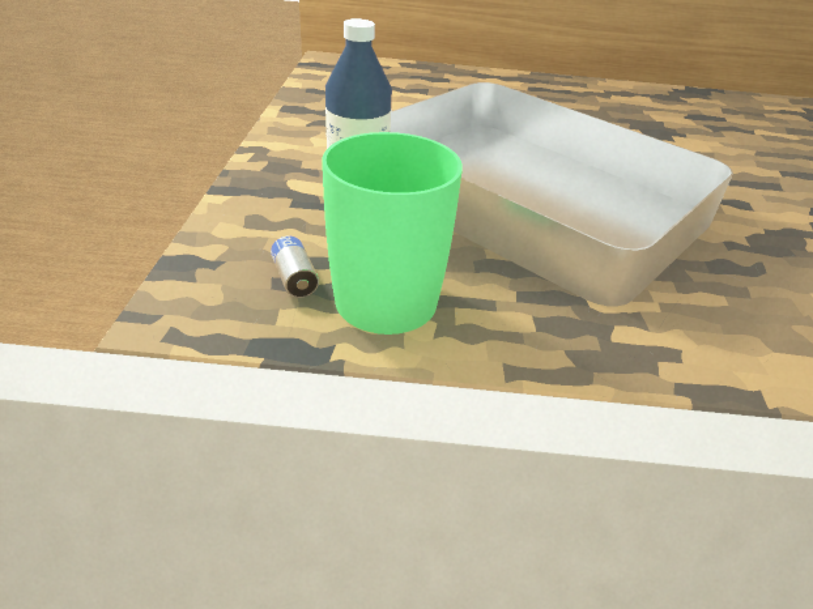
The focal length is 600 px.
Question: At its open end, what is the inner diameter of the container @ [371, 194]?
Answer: 10.8 centimetres

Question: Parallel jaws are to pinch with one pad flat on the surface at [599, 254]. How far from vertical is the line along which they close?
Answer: 90 deg

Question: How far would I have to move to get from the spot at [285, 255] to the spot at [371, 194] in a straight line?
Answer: 16.2 centimetres

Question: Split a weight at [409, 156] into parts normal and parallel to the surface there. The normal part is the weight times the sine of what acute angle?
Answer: 0 deg

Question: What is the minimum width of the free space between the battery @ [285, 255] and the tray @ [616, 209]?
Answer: 16.3 centimetres

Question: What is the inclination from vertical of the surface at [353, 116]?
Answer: 0 deg

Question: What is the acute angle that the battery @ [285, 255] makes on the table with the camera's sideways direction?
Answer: 68 deg

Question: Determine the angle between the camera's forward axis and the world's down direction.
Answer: 51 deg

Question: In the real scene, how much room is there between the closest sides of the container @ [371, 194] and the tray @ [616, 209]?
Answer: 9.3 centimetres

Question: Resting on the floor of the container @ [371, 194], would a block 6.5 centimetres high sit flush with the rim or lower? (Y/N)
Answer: Y

